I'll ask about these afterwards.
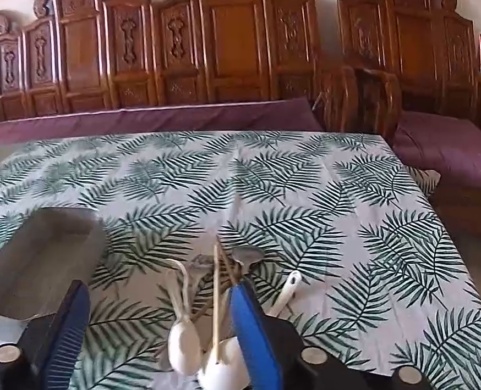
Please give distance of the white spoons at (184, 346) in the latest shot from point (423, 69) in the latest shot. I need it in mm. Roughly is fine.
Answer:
1467
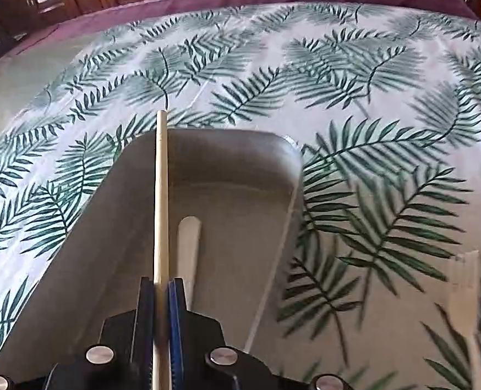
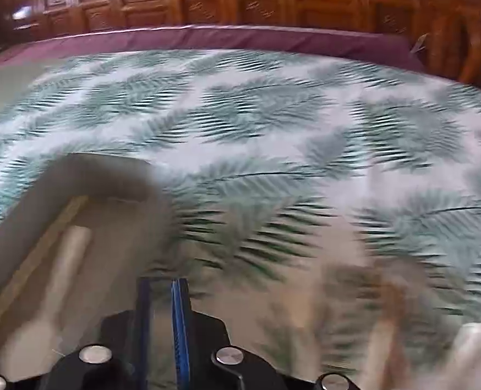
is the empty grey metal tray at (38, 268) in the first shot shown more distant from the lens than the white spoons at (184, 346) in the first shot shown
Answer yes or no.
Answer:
yes
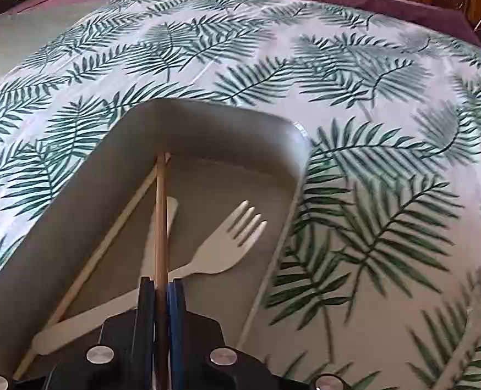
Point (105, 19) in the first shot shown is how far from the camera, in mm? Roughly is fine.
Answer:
1288
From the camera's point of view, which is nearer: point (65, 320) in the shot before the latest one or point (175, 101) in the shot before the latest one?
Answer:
point (65, 320) in the shot before the latest one
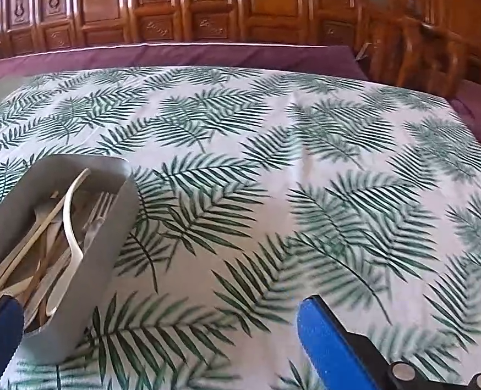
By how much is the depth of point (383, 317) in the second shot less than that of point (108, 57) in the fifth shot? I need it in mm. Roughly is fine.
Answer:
905
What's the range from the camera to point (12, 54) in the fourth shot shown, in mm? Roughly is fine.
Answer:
451
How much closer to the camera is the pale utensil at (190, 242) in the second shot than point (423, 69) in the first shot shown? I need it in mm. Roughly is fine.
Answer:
1034
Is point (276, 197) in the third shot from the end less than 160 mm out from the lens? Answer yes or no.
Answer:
no
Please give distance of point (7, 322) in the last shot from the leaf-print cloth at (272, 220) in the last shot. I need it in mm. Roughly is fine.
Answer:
277
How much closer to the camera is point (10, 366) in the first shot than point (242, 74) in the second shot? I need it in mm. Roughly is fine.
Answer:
302
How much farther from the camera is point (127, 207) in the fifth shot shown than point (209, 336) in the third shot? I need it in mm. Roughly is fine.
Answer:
216
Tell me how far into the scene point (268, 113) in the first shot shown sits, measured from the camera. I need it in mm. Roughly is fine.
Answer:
1228
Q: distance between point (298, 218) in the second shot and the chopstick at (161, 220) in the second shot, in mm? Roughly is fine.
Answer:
88
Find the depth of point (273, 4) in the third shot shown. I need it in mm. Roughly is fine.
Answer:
1067
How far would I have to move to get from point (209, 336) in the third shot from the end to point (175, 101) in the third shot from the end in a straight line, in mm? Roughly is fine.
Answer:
412
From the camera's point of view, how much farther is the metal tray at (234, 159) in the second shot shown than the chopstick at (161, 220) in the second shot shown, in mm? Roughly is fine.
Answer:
90
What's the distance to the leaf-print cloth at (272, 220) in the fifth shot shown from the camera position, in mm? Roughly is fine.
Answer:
341
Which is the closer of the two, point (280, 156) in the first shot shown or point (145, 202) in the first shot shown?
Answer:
point (145, 202) in the first shot shown
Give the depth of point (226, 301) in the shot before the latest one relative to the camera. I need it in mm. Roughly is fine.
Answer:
182
